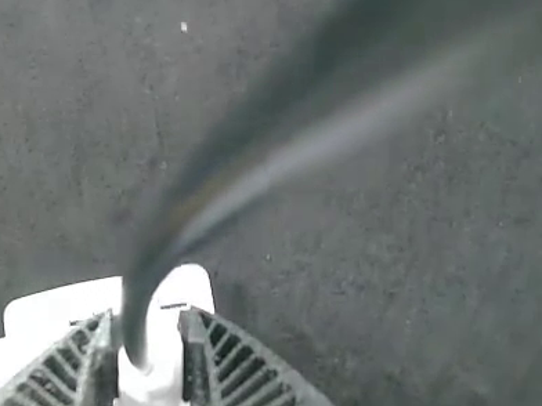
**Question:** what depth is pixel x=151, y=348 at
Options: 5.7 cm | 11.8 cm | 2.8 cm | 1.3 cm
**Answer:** 11.8 cm

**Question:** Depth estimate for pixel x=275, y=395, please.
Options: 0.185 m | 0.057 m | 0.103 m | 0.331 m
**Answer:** 0.103 m

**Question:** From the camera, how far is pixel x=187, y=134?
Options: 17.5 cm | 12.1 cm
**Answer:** 17.5 cm

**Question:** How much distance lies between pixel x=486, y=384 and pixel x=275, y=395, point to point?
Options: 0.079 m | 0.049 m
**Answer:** 0.079 m

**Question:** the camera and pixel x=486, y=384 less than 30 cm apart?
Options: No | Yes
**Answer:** Yes

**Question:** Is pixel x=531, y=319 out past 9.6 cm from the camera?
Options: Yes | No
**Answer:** Yes

